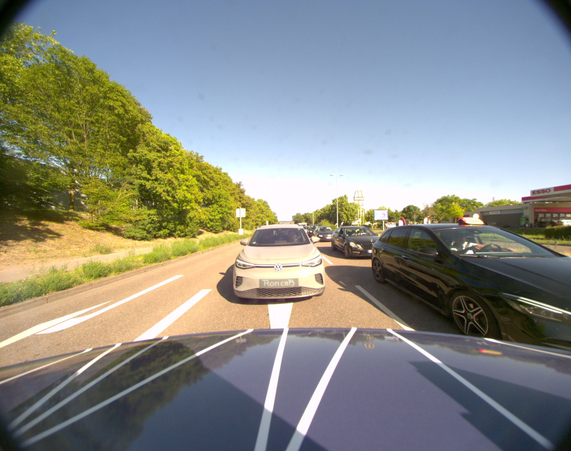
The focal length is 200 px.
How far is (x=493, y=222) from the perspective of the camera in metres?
40.1

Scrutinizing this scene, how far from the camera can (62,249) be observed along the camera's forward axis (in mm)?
9778

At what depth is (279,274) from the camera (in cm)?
361

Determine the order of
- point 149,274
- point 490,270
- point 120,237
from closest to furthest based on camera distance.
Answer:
point 490,270, point 149,274, point 120,237

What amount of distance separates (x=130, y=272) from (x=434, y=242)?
29.3 ft

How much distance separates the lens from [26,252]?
27.9 feet

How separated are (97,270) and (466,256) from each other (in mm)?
9363

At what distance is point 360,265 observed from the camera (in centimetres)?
823

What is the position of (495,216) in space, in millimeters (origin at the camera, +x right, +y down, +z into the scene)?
(42056, -2306, 40321)

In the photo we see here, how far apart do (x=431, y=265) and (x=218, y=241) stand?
49.0ft

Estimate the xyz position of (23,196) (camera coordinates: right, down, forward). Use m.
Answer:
(-13.11, -1.55, 9.98)

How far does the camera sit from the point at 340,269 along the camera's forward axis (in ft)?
24.4

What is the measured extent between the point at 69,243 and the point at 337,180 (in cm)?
3252

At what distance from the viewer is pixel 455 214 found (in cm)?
3134

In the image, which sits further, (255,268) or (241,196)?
(241,196)

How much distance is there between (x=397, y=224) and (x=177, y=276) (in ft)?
228

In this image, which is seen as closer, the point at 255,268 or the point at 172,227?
the point at 255,268

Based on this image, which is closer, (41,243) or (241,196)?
(41,243)

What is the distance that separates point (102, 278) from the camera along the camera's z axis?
237 inches

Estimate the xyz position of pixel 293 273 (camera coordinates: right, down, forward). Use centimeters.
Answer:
(13, 83, 365)

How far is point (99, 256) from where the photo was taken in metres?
10.3

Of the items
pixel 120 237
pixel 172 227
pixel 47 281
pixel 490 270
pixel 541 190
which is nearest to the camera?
pixel 490 270

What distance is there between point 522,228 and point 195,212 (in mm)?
47526
